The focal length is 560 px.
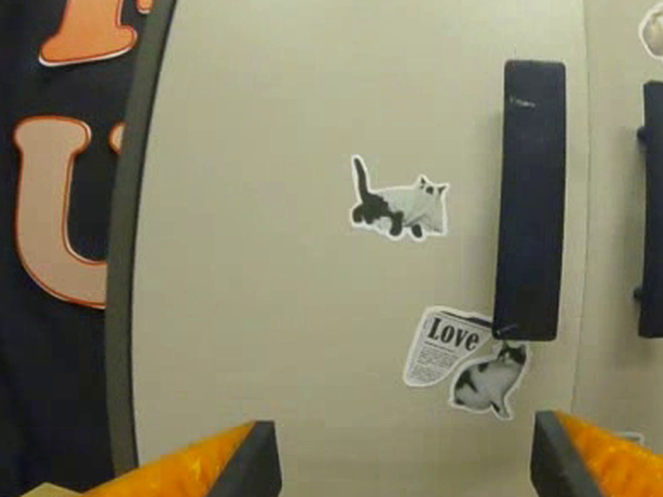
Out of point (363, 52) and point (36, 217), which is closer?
point (363, 52)

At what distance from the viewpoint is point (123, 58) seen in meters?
0.84

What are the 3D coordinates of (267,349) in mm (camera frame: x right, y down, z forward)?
(-38, 67, 314)

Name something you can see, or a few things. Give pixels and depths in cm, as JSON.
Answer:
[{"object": "pale cabinet", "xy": [373, 65], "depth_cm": 31.0}]

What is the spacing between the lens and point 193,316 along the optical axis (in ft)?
1.05

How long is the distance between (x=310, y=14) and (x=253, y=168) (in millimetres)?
118

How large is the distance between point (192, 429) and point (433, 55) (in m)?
0.30

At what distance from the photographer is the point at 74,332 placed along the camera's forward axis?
874 millimetres

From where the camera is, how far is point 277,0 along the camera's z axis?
32.0cm

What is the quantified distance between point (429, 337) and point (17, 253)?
32.62 inches

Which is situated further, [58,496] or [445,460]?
[58,496]

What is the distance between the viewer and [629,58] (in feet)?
0.94

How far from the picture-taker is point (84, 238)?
86.1 cm

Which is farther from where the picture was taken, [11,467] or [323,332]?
[11,467]

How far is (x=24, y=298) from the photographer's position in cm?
86.6

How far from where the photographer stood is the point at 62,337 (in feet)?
2.87

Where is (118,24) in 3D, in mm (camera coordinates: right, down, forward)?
(-392, -429, 840)

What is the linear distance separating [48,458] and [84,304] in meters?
0.41
